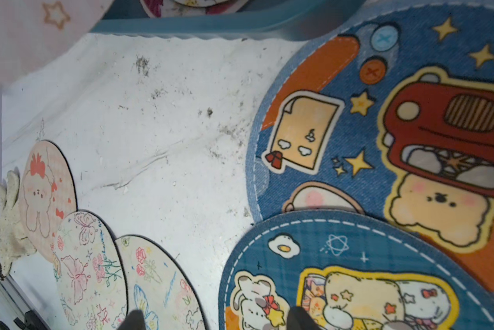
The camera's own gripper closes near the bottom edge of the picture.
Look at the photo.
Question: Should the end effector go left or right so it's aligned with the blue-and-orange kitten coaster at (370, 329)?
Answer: Right!

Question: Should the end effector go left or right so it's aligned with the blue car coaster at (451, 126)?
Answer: Right!

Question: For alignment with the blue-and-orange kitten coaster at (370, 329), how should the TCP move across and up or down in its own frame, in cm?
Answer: The in-plane displacement from the gripper axis to the blue-and-orange kitten coaster at (370, 329) amounts to 10 cm to the right and 7 cm down.

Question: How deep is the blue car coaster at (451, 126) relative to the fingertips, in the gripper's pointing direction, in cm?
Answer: About 7 cm, forward only.

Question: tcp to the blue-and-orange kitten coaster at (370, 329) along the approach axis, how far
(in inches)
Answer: The blue-and-orange kitten coaster at (370, 329) is 2 in ahead.

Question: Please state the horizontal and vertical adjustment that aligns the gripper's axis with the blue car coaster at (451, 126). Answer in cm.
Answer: The sideways and vertical offset from the gripper's axis to the blue car coaster at (451, 126) is 12 cm to the right and 5 cm up.

